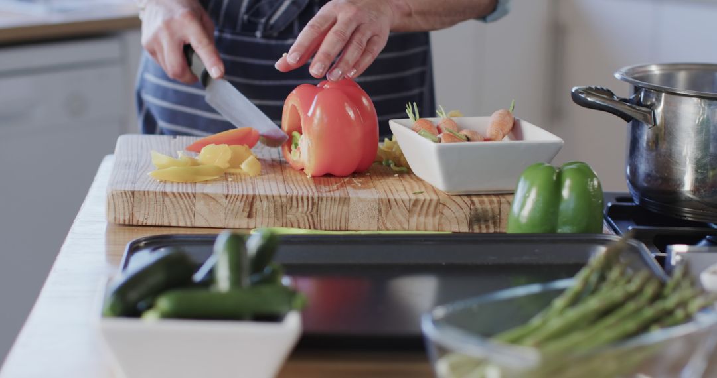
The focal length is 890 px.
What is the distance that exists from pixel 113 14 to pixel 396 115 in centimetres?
126

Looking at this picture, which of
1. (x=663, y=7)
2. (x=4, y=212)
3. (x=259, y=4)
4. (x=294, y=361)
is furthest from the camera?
(x=663, y=7)

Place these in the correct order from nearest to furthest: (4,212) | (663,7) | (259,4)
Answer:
(259,4) < (4,212) < (663,7)

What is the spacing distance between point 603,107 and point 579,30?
265 cm

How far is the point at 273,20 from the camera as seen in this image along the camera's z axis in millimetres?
1786

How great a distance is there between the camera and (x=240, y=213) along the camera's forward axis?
126 cm

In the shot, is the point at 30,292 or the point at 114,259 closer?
the point at 114,259

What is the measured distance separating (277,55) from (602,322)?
4.06 ft

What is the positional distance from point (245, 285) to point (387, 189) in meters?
0.59

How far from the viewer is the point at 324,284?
3.05 ft

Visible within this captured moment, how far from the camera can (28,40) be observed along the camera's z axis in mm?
2600

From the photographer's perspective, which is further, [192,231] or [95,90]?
[95,90]

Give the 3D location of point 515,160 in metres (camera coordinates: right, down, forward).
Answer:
(0.22, -0.04, 1.26)

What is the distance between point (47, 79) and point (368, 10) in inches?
59.3

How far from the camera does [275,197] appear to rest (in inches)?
49.5

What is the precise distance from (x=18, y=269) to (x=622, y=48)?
2357mm

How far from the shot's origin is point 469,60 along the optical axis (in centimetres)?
383

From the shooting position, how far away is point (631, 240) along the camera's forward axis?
103cm

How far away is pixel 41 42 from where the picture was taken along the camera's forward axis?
2.64 metres

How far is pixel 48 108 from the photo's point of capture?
265 centimetres

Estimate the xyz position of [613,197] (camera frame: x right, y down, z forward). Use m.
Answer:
(0.39, 0.01, 1.36)

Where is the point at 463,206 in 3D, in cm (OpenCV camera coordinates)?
(15, 2, 126)

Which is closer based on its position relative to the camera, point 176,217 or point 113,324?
point 113,324
